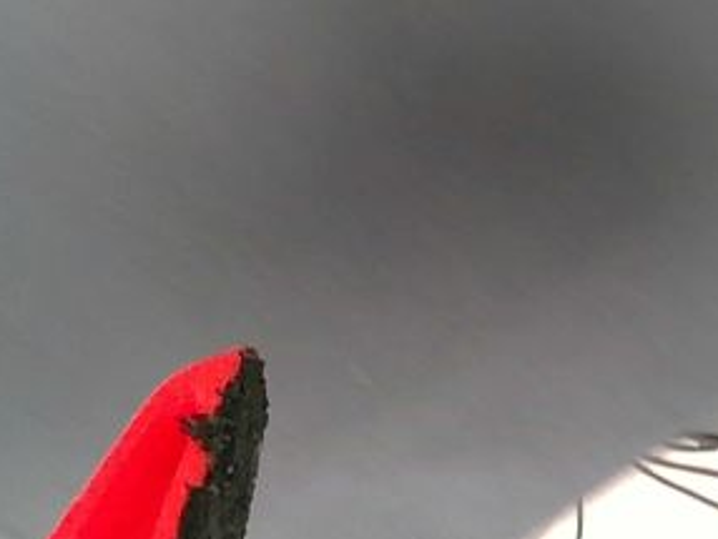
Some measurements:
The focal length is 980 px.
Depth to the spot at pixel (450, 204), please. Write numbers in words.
twenty centimetres
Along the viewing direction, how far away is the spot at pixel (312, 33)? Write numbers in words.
eighteen centimetres
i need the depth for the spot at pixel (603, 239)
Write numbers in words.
twenty-one centimetres
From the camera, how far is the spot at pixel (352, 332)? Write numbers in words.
twenty-one centimetres
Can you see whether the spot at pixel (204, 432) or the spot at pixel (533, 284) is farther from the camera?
the spot at pixel (533, 284)
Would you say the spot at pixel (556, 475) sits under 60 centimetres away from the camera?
yes
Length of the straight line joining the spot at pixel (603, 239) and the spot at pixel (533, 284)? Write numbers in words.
two centimetres
